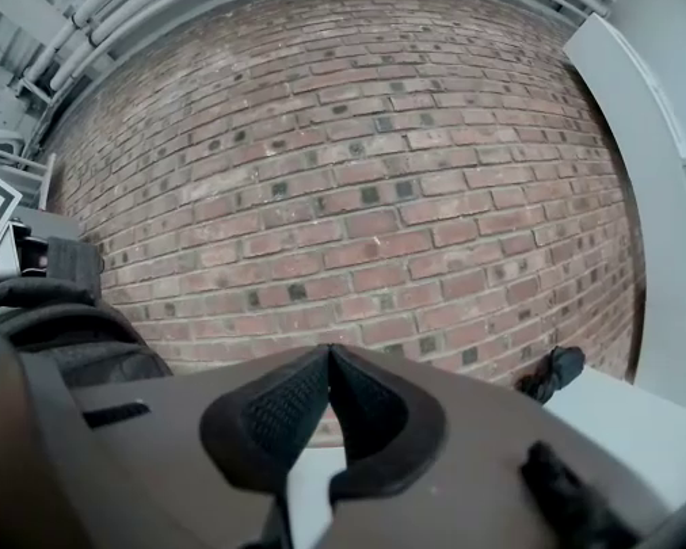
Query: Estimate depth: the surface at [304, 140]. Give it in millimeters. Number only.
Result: 416
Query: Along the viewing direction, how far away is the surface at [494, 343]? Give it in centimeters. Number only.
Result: 43.8
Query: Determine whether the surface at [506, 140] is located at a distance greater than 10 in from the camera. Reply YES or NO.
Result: YES
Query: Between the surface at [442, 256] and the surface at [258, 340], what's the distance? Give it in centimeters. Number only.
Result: 45.4
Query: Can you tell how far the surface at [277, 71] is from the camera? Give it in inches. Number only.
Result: 15.8
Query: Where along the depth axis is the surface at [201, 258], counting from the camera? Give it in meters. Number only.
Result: 0.437
